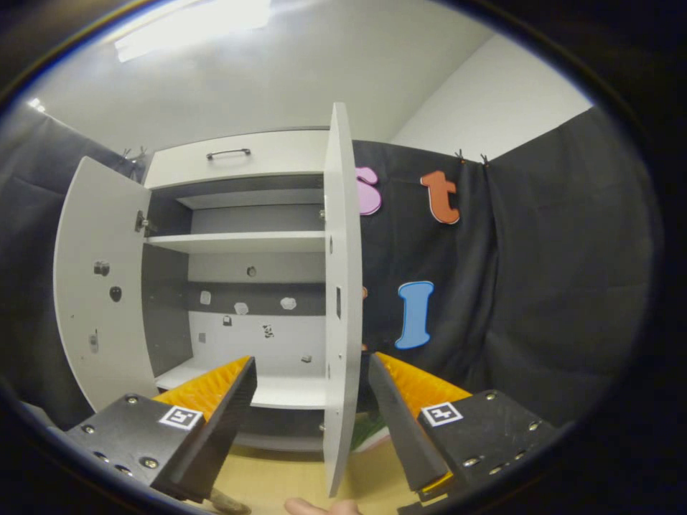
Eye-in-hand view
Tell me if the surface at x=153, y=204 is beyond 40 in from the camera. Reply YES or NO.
NO

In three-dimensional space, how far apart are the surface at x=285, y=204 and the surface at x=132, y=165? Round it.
It comes to 36 in.

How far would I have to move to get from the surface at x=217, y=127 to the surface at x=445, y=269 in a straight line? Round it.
Best guess: 85 in.

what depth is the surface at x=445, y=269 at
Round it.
Roughly 35 in.

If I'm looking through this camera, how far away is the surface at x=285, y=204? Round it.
Its depth is about 30 in.

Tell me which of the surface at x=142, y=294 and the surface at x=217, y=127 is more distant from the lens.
The surface at x=217, y=127, it's more distant.

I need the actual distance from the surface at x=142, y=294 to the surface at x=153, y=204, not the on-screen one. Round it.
About 11 in apart.

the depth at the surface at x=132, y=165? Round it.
Around 28 in.

